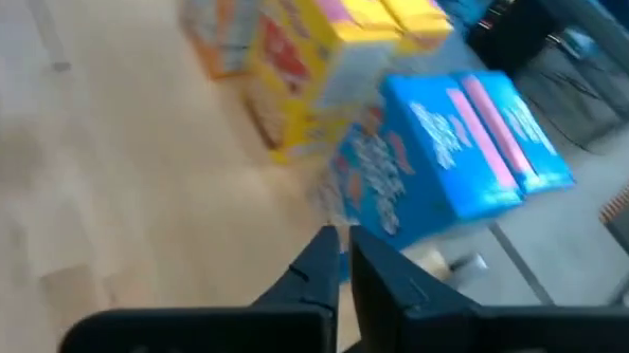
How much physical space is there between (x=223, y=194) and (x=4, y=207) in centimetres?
23.7

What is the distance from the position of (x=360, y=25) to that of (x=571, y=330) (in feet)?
0.522

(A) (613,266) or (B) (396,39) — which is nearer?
(B) (396,39)

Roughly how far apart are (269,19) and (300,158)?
0.100 meters

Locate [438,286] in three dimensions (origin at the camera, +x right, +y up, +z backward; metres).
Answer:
(0.024, -0.021, -0.065)

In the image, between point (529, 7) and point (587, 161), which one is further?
point (587, 161)

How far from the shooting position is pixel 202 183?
231 mm

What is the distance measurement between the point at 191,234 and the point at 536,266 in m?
1.933

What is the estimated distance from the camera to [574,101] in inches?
100.37

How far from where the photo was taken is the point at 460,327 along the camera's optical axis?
0.131ft

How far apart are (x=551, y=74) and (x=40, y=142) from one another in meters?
3.187

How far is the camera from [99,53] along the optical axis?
0.253 m

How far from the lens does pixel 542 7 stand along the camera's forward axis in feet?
6.890

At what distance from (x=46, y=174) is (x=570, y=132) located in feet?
9.488

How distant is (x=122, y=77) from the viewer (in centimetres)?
25.0

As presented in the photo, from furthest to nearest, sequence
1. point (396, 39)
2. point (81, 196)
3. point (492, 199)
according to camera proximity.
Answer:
1. point (81, 196)
2. point (396, 39)
3. point (492, 199)

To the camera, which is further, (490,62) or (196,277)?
(490,62)

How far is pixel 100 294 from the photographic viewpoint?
0.304 m

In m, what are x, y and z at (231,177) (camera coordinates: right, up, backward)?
(-0.058, 0.000, -0.241)

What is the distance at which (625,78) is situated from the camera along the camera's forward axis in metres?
2.297

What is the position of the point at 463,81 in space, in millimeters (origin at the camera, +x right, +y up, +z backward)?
(76, 48, -174)

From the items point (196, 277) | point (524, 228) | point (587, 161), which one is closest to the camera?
point (196, 277)

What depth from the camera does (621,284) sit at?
6.020ft
